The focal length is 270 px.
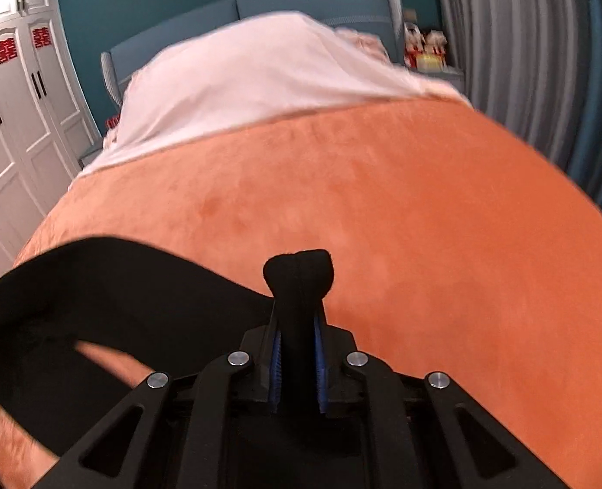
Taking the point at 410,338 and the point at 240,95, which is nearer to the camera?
the point at 410,338

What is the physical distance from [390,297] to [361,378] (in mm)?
244

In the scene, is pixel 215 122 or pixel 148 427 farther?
pixel 215 122

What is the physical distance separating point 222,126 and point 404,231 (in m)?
0.702

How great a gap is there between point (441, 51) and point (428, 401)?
196.5cm

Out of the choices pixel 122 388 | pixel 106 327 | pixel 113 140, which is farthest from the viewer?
pixel 113 140

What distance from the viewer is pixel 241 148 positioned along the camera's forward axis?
0.682 m

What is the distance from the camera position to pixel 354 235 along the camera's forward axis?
0.384 meters

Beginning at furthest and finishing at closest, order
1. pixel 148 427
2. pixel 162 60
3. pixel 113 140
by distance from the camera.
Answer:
pixel 113 140, pixel 162 60, pixel 148 427

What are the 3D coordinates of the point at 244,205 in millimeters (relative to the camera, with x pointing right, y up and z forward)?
(-104, 73, 484)

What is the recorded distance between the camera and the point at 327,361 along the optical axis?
0.272 ft

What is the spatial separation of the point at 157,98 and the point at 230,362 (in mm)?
1098

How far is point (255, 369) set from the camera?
8.0 centimetres

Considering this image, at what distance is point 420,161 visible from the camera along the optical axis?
50.5cm

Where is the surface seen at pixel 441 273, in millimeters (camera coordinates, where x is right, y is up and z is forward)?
(181, -38, 309)

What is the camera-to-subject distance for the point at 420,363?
23.6 cm

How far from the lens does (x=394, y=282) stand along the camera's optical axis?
0.315m

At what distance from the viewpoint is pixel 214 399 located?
0.204ft

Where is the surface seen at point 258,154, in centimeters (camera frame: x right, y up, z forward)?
(-10.4, 22.4, 63.2)

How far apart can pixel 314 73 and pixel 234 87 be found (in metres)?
0.272

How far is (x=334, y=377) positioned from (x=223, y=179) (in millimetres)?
558

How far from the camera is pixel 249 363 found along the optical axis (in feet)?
0.262
